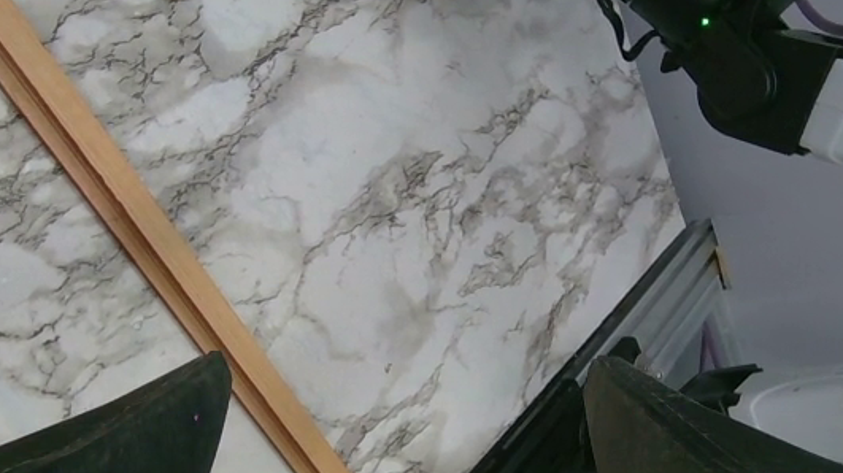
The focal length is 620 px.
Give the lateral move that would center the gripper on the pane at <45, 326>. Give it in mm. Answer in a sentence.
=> Compared with the fingertips, the pane at <45, 326> sits off to the side by 169 mm left.
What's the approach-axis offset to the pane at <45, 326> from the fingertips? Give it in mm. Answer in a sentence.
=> Ignoring sideways offset, the pane at <45, 326> is ahead of the fingertips along the tool axis by 85 mm.
